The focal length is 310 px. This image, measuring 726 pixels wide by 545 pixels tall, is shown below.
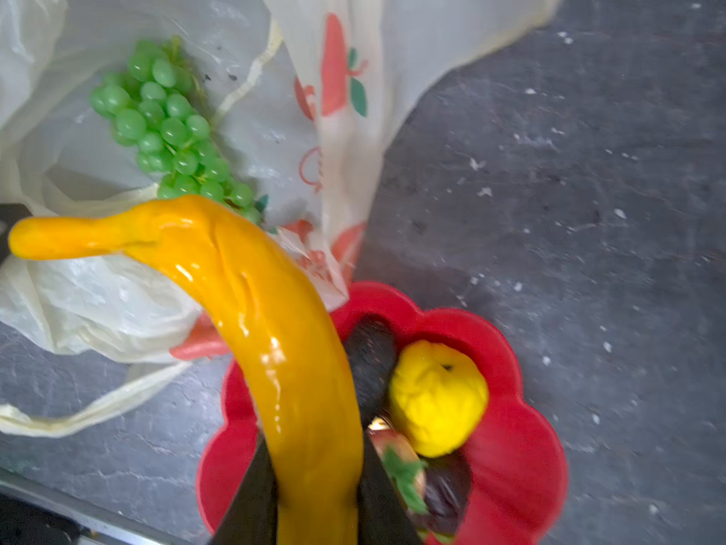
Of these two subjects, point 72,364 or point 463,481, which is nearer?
point 463,481

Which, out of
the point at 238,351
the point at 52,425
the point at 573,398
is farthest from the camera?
the point at 573,398

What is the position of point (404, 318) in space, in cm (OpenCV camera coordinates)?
(2.8, 3.2, 23.4)

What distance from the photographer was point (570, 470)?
0.930 ft

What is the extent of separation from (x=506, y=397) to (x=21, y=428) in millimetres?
328

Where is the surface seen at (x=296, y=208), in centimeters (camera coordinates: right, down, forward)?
(-6.2, -5.4, 26.9)

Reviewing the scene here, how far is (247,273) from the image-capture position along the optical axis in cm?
7.1

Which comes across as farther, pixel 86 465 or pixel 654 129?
pixel 654 129

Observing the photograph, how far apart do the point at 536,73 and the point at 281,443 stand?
342 millimetres

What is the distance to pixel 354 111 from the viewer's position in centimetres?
16.8

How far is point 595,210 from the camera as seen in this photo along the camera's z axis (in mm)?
292

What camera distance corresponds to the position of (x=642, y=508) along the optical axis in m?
0.287

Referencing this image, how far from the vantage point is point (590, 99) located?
11.61 inches

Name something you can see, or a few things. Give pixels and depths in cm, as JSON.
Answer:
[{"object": "yellow banana", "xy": [261, 302], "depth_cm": 7.0}, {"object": "lemon", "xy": [437, 398], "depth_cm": 20.3}, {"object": "dark avocado", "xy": [371, 359], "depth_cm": 21.7}]

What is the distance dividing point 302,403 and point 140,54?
287mm

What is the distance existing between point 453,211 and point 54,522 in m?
0.443

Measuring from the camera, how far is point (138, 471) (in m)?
0.250

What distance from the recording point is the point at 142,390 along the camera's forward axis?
212 millimetres
